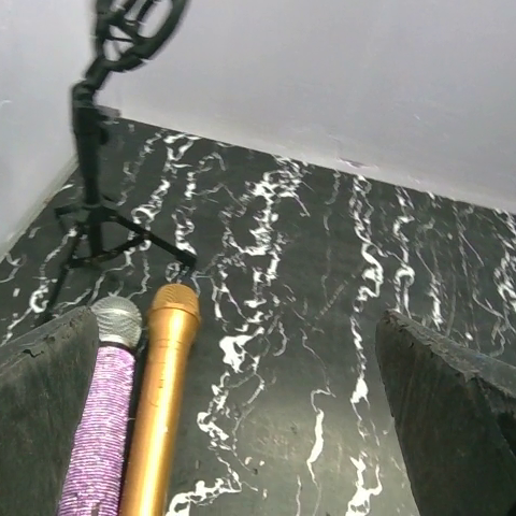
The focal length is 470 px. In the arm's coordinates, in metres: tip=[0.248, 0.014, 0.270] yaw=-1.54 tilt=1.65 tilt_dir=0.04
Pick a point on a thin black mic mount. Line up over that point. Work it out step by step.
Thin black mic mount: pixel (91, 139)
Going straight down, the gripper lands: below the image
Error right in the image ≈ -0.105 m
Error up in the image ≈ 0.242 m
Image right, in the arm's axes = (cos(yaw), sin(yaw)) = (cos(-1.54), sin(-1.54)) = (0.031, -1.000)
Image up, in the arm's axes = (-sin(yaw), cos(yaw)) = (1.000, 0.031)
Move = error right × image right + error up × image up = -0.105 × (0.031, -1.000) + 0.242 × (1.000, 0.031) = (0.239, 0.113) m
Goal = tip + move = (0.248, 0.014) + (0.239, 0.113) = (0.487, 0.127) m
Length of the move = √(0.239² + 0.113²) = 0.264 m
Lined up before moving (within 0.02 m)? 0.264 ≥ 0.02, so no
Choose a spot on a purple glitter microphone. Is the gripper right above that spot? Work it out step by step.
Purple glitter microphone: pixel (103, 419)
Going straight down, the gripper lands: below the image
Error right in the image ≈ -0.067 m
Error up in the image ≈ 0.064 m
Image right, in the arm's axes = (cos(yaw), sin(yaw)) = (cos(-1.54), sin(-1.54)) = (0.031, -1.000)
Image up, in the arm's axes = (-sin(yaw), cos(yaw)) = (1.000, 0.031)
Move = error right × image right + error up × image up = -0.067 × (0.031, -1.000) + 0.064 × (1.000, 0.031) = (0.062, 0.069) m
Goal = tip + move = (0.248, 0.014) + (0.062, 0.069) = (0.310, 0.083) m
Length of the move = √(0.062² + 0.069²) = 0.093 m
Lined up (within 0.02 m)? 0.093 ≥ 0.02, so no
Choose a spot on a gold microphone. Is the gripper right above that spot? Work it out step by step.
Gold microphone: pixel (155, 397)
Going straight down, the gripper lands: below the image
Error right in the image ≈ -0.032 m
Error up in the image ≈ 0.087 m
Image right, in the arm's axes = (cos(yaw), sin(yaw)) = (cos(-1.54), sin(-1.54)) = (0.031, -1.000)
Image up, in the arm's axes = (-sin(yaw), cos(yaw)) = (1.000, 0.031)
Move = error right × image right + error up × image up = -0.032 × (0.031, -1.000) + 0.087 × (1.000, 0.031) = (0.086, 0.035) m
Goal = tip + move = (0.248, 0.014) + (0.086, 0.035) = (0.334, 0.049) m
Length of the move = √(0.086² + 0.035²) = 0.093 m
Lined up (within 0.02 m)? 0.093 ≥ 0.02, so no
